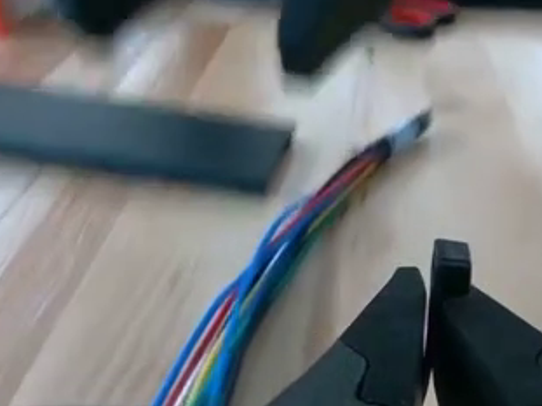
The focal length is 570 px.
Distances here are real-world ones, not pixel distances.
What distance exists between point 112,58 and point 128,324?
22.7 centimetres

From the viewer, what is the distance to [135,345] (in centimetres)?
18.7

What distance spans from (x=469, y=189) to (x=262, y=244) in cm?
10.1

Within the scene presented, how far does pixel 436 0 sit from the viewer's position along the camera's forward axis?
1.411 ft

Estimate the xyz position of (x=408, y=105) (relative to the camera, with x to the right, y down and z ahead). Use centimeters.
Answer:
(7.7, -5.5, 30.8)

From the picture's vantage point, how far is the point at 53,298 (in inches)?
8.11

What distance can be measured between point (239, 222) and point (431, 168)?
9.3 centimetres

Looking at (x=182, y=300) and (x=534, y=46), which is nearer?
(x=182, y=300)

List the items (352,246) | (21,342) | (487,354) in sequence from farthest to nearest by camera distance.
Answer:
(352,246) → (21,342) → (487,354)

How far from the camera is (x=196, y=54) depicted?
0.374 meters

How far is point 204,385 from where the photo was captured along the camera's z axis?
0.536 ft

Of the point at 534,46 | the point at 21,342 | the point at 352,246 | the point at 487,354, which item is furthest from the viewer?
the point at 534,46

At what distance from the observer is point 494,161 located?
0.259m

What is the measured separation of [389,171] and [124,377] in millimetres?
141

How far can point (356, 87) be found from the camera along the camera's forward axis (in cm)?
32.8

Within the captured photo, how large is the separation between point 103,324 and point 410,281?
0.421 ft

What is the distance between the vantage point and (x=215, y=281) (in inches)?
8.15

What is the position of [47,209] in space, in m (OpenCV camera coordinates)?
(-0.088, 0.003, 0.247)

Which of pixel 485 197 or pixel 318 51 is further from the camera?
pixel 485 197

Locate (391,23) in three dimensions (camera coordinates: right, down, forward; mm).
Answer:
(86, -128, 391)

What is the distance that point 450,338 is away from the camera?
79 mm

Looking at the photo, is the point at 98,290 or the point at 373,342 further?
the point at 98,290
